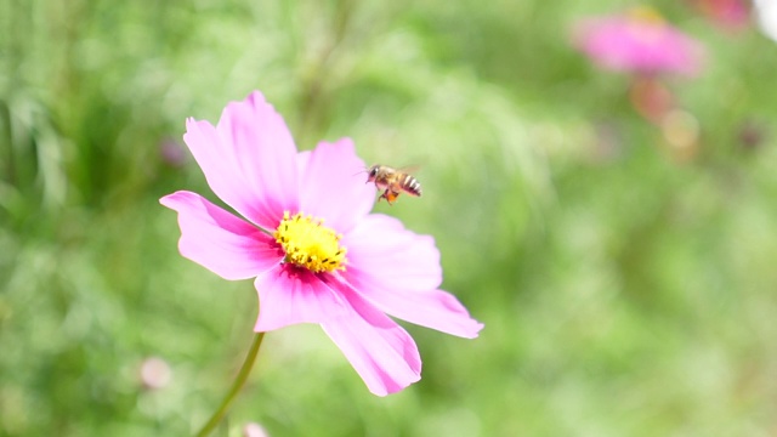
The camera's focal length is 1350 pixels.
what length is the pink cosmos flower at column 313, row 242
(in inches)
around 3in

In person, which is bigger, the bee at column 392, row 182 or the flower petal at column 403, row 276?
In real life, the flower petal.

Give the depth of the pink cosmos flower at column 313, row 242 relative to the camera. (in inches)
11in from the camera.

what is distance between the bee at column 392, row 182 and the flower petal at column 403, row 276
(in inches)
Close to 1in.

